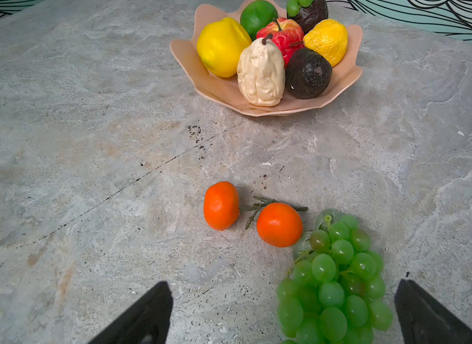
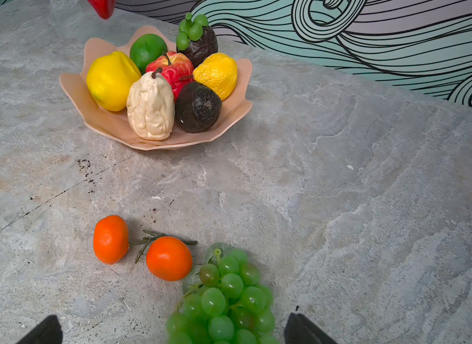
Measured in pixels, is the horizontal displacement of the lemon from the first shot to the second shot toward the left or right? Left
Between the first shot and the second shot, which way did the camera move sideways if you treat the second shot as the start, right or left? Left
